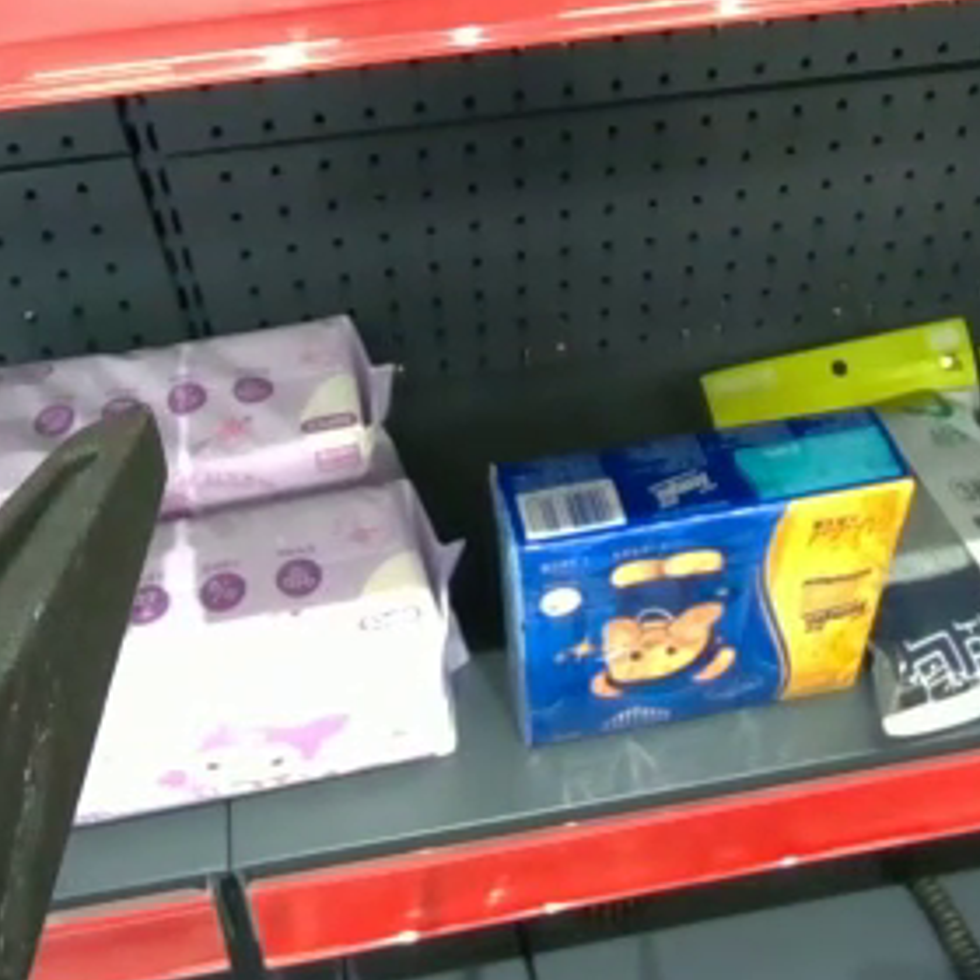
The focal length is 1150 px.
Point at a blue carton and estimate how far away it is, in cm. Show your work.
Location: (701, 579)
Edge pixels: (508, 606), (902, 545)
Size in pixels = sqrt((902 - 508)**2 + (606 - 545)**2) = 399 px
True size ~ 16.6 cm
Distance from the camera = focal length * true size / size in pixels = 1150 * 16.6 / 399 = 47.8 cm
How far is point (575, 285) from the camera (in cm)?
68.9
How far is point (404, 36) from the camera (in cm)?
19.8
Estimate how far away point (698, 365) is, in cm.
72.4
